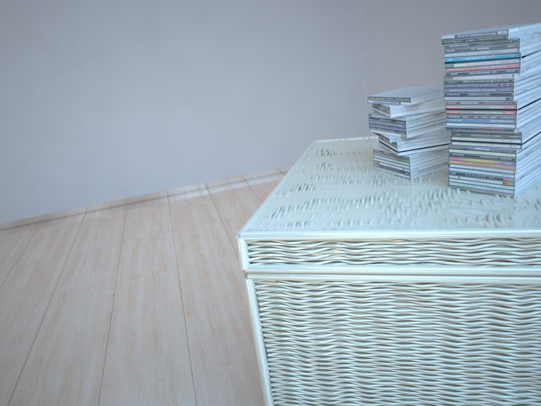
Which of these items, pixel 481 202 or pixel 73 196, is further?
pixel 73 196

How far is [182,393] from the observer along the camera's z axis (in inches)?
48.4

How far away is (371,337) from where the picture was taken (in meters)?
0.87

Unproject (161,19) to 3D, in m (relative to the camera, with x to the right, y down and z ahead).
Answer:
(-0.62, -1.04, 2.64)

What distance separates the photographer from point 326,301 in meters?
0.87

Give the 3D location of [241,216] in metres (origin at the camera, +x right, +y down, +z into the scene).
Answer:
(-0.15, 0.07, 2.42)

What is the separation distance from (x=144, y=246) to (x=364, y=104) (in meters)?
1.72

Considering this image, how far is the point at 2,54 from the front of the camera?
8.22ft

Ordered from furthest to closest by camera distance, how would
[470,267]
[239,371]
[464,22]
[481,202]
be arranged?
1. [464,22]
2. [239,371]
3. [481,202]
4. [470,267]

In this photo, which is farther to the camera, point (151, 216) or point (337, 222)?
point (151, 216)

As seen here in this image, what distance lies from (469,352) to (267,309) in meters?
0.37

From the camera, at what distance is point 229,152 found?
2.96 meters

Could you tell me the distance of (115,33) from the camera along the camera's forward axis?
2608 millimetres

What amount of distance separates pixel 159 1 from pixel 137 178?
1.03 metres

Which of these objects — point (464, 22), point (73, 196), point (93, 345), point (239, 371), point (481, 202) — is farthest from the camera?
point (73, 196)

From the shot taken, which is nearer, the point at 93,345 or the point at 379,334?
the point at 379,334

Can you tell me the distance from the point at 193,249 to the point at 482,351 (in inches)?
57.8

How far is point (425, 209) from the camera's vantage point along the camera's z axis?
0.86m

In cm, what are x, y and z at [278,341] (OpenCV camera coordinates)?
(2, 28, 94)

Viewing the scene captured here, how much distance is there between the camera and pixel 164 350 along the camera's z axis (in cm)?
142

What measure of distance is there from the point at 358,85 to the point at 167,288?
192 centimetres

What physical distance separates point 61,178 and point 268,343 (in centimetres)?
223

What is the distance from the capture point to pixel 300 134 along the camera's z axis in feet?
9.97
